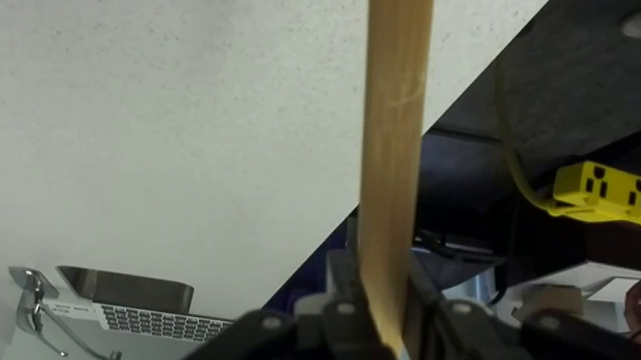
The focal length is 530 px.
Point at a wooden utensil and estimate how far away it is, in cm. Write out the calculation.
Location: (396, 130)
Edges: (362, 155), (420, 158)
Span in the image = sqrt((420 - 362)^2 + (158 - 155)^2) = 58 px
Physical span ≈ 1.4 cm
Depth = focal length * physical span / span in the image = 530 * 1.4 / 58 = 12.8 cm
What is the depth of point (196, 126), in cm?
43.3
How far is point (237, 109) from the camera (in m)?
0.404
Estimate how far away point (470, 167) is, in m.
1.866
